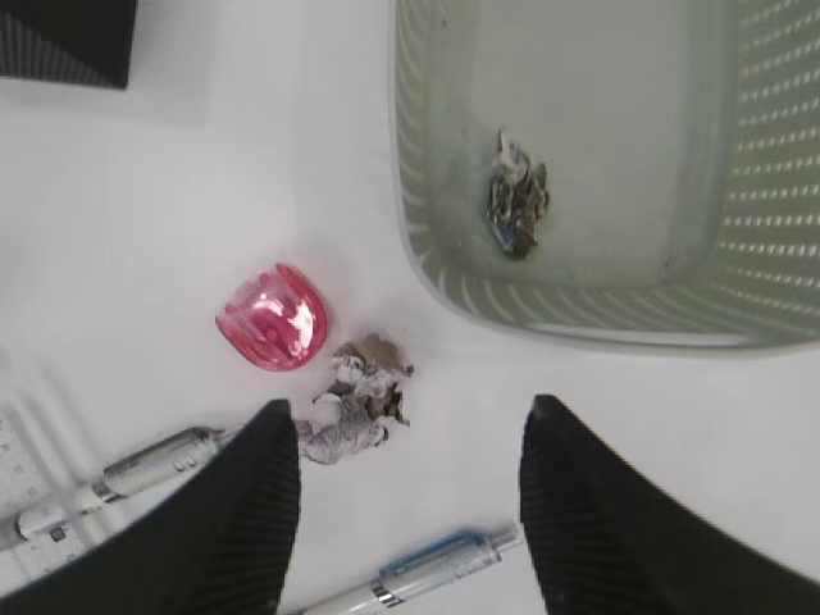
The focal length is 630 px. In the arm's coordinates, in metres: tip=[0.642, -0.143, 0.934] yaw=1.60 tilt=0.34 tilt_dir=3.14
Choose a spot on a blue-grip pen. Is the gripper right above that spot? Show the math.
Blue-grip pen: pixel (411, 577)
Going straight down, the gripper lands at: (396, 313)
Gap right in the image ~ 0.006 m
Gap up in the image ~ -0.106 m
Image right, in the arm's axes = (cos(yaw), sin(yaw)) = (cos(1.60), sin(1.60)) = (-0.029, 1.000)
Image up, in the arm's axes = (-sin(yaw), cos(yaw)) = (-1.000, -0.029)
Move = gap right * image right + gap up * image up = 0.006 * (-0.029, 1.000) + (-0.106) * (-1.000, -0.029) = (0.106, 0.009) m
Target = tip + move = (0.642, -0.143) + (0.106, 0.009) = (0.748, -0.134) m
Length of the move = sqrt(0.106**2 + 0.009**2) = 0.106 m
Lined up (within 0.02 m)? 0.106 >= 0.02, so no
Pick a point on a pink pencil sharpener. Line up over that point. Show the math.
Pink pencil sharpener: pixel (272, 319)
Going straight down, the gripper lands at: (396, 313)
Gap right in the image ~ -0.049 m
Gap up in the image ~ -0.001 m
Image right, in the arm's axes = (cos(yaw), sin(yaw)) = (cos(1.60), sin(1.60)) = (-0.029, 1.000)
Image up, in the arm's axes = (-sin(yaw), cos(yaw)) = (-1.000, -0.029)
Move = gap right * image right + gap up * image up = -0.049 * (-0.029, 1.000) + (-0.001) * (-1.000, -0.029) = (0.002, -0.049) m
Target = tip + move = (0.642, -0.143) + (0.002, -0.049) = (0.644, -0.192) m
Length of the move = sqrt(0.002**2 + (-0.049)**2) = 0.049 m
Lined up already (within 0.02 m)? 0.049 >= 0.02, so no
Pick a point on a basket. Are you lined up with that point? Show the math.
Basket: pixel (769, 154)
Going straight down, the gripper lands at: (396, 313)
Gap right in the image ~ 0.145 m
Gap up in the image ~ 0.063 m
Image right, in the arm's axes = (cos(yaw), sin(yaw)) = (cos(1.60), sin(1.60)) = (-0.029, 1.000)
Image up, in the arm's axes = (-sin(yaw), cos(yaw)) = (-1.000, -0.029)
Move = gap right * image right + gap up * image up = 0.145 * (-0.029, 1.000) + 0.063 * (-1.000, -0.029) = (-0.067, 0.143) m
Target = tip + move = (0.642, -0.143) + (-0.067, 0.143) = (0.575, 0.000) m
Length of the move = sqrt((-0.067)**2 + 0.143**2) = 0.158 m
Lined up (within 0.02 m)? 0.158 >= 0.02, so no
